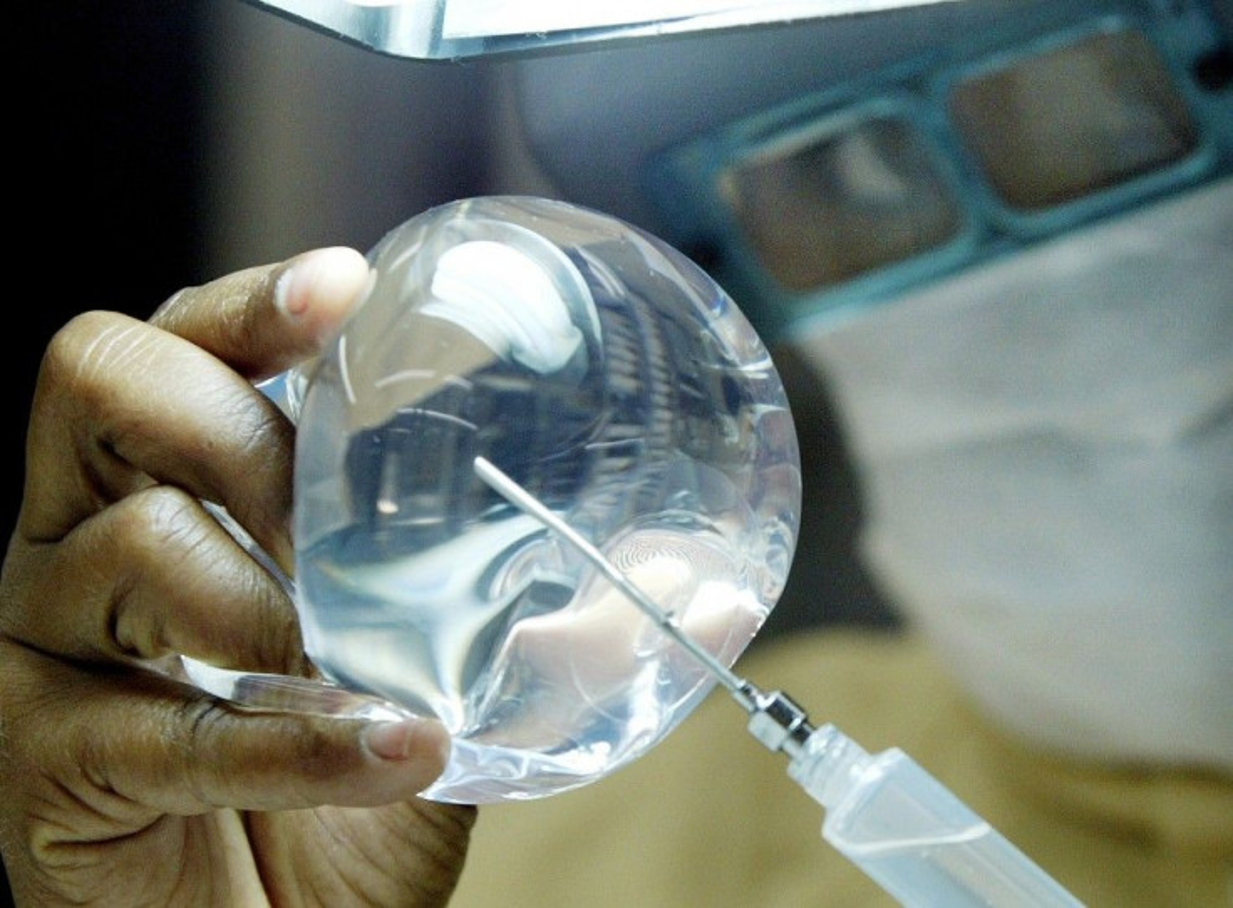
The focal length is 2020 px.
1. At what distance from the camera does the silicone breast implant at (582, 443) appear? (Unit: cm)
33.1 cm, roughly.
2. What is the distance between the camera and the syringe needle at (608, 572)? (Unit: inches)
Depth: 13.0 in.
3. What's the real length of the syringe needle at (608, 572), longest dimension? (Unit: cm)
My estimate is 5.9 cm.
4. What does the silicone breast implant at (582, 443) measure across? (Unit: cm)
I'd estimate 9.9 cm.
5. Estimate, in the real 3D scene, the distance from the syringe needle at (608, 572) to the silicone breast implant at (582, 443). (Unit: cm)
That's roughly 2.2 cm.
